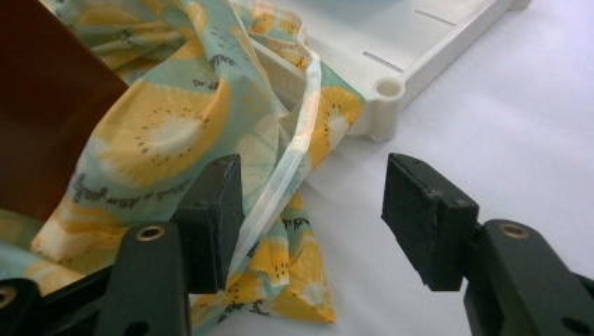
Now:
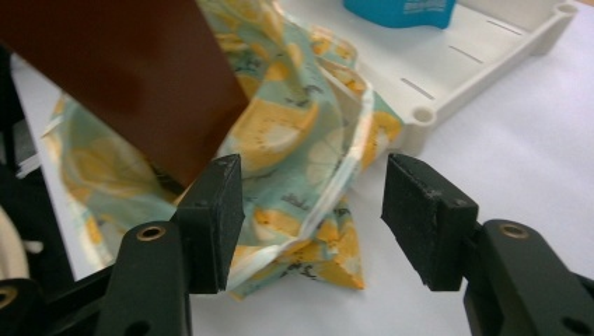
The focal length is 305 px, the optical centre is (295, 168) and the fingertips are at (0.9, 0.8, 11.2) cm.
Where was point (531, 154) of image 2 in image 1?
[525, 124]
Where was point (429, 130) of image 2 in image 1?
[399, 107]
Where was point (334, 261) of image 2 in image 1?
[289, 291]
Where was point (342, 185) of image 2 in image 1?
[283, 190]
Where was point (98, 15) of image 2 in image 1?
out of view
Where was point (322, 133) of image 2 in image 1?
[248, 123]
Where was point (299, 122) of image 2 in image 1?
[202, 109]
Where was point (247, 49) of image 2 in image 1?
[177, 37]
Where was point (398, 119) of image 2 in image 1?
[357, 96]
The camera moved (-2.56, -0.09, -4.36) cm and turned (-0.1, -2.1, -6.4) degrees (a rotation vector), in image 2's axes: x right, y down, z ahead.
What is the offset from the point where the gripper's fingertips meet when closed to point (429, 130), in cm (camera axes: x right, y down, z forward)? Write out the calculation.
Match in image 1: (399, 107)
Lens distortion: small
Corrected for the turn = (399, 107) rotated by (0.1, 2.1, 6.4) degrees = (418, 118)
Disparity in y = 118 - 130 = -12 px
Pixels from centre = 118 - 168 = -50 px
Depth = (focal length * move down - pixels from centre * move ahead) / disparity = (305 * (-0.09) - (-50) * (-4.36)) / (-12) = (-27.45 - 218) / (-12) = -245.45 / (-12) = 20.5 cm
Right of the camera = (x - centre x) * depth / focal length = (429 - 295) * 20.5 / 305 = 9.0 cm
Down from the camera = (y - centre y) * depth / focal length = (130 - 168) * 20.5 / 305 = -2.6 cm
Offset = (right, down, depth) - fingertips = (9.0, -2.6, 20.5) - (0.9, 0.8, 11.2) = (8.1, -3.4, 9.3) cm
Between the fingers? no
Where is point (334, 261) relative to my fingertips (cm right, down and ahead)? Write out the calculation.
Match in image 1: (289, 291)
Lens distortion: small
Corrected for the turn = (289, 291) rotated by (0.1, 2.1, 6.4) degrees = (287, 289)
Disparity in x = 287 - 334 = -47 px
Pixels from centre = 287 - 295 = -8 px
Depth = (focal length * move right - pixels from centre * move ahead) / disparity = (305 * (-2.56) - (-8) * (-4.36)) / (-47) = (-780.8 - 34.88) / (-47) = -815.68 / (-47) = 17.4 cm
Right of the camera = (x - centre x) * depth / focal length = (334 - 295) * 17.4 / 305 = 2.2 cm
Down from the camera = (y - centre y) * depth / focal length = (261 - 168) * 17.4 / 305 = 5.3 cm
Offset = (right, down, depth) - fingertips = (2.2, 5.3, 17.4) - (0.9, 0.8, 11.2) = (1.3, 4.5, 6.2) cm
Between the fingers? no
